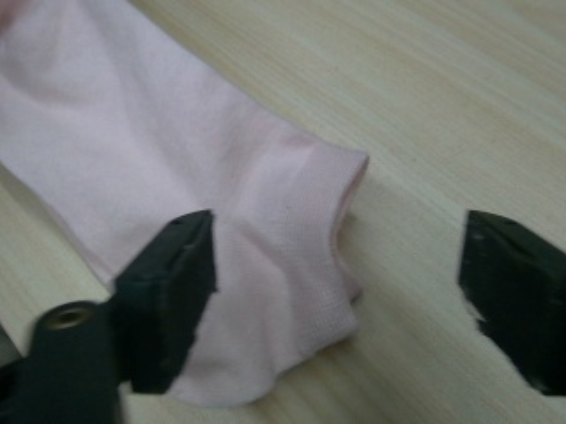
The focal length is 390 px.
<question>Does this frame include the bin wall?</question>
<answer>No.</answer>
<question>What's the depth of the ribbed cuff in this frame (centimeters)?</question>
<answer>Approximately 12.4 centimeters.</answer>
